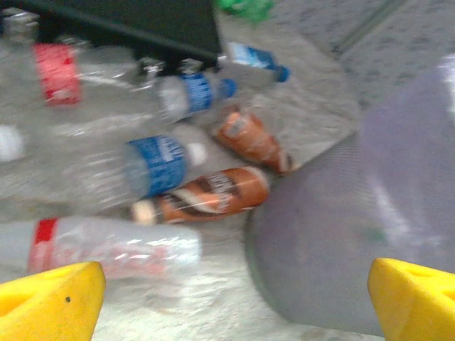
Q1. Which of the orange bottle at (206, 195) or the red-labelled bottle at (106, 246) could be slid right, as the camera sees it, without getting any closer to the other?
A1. The orange bottle

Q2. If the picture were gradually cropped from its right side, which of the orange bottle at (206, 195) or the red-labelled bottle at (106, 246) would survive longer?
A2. The red-labelled bottle

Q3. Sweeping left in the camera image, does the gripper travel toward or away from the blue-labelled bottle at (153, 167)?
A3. Toward

